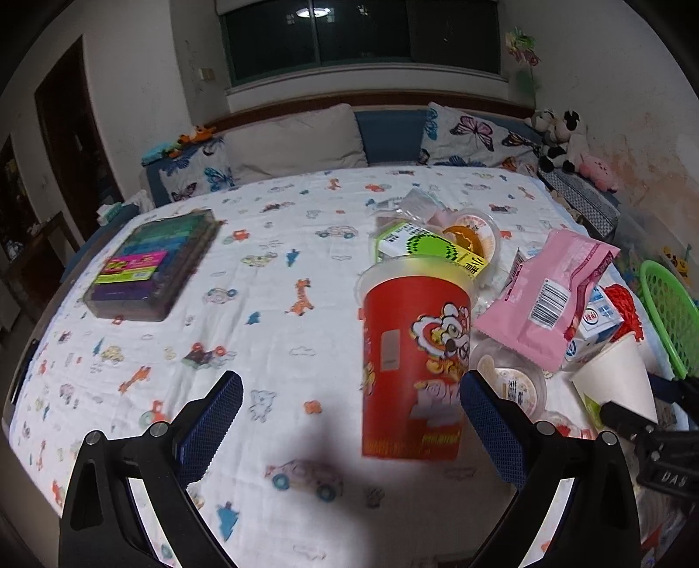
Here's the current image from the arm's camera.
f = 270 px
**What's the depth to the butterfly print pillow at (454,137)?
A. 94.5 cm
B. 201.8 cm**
A

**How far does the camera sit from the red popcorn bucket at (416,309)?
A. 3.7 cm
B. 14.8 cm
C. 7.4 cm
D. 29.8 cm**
B

